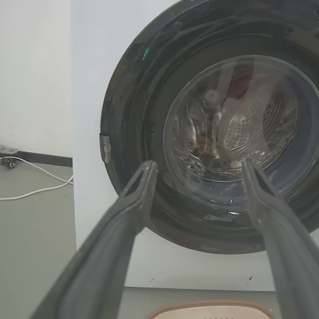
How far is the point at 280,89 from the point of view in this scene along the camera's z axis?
1.166ft

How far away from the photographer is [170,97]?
0.361 meters

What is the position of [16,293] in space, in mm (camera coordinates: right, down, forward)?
(-362, 344, 625)

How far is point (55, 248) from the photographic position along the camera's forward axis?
29.76 inches

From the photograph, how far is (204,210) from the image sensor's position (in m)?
0.462

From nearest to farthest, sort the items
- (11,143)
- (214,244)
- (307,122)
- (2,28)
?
(307,122) < (214,244) < (2,28) < (11,143)

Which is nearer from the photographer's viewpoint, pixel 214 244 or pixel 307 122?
pixel 307 122

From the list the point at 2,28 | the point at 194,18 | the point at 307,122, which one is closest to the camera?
the point at 194,18

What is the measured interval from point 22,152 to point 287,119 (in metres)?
1.182

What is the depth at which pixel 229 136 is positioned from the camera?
431mm

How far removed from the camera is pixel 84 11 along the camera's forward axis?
0.319 m

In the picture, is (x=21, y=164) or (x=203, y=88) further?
(x=21, y=164)

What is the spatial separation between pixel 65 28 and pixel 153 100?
68.6 cm

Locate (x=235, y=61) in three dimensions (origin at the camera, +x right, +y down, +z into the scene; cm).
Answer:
(12.0, -15.8, 32.9)

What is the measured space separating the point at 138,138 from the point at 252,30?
246 mm

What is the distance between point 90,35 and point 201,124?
23.2 centimetres

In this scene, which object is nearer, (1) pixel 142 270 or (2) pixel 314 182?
(2) pixel 314 182

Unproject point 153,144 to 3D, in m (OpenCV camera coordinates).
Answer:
(-0.009, -0.028, 0.403)

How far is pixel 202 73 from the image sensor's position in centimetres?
34.3

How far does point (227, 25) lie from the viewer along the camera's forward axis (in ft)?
0.940

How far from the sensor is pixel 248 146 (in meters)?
0.440

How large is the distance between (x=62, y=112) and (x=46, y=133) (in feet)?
0.453

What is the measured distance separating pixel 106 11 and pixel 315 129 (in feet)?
1.304
